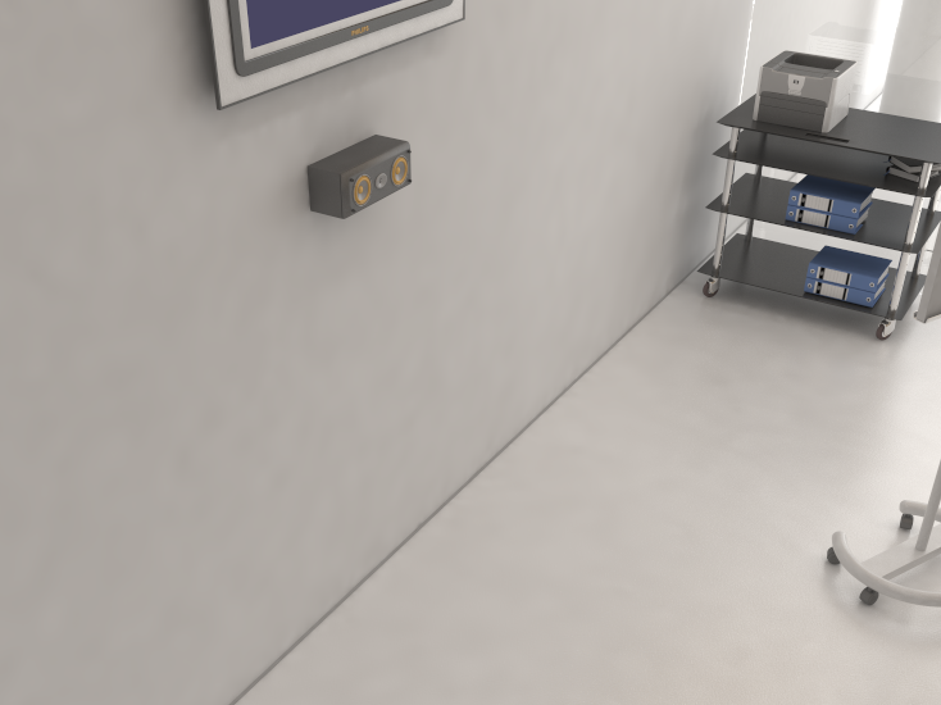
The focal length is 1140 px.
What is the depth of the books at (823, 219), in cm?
521.6
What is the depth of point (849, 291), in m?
5.290
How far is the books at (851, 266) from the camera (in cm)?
528.9
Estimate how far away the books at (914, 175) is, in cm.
500.6
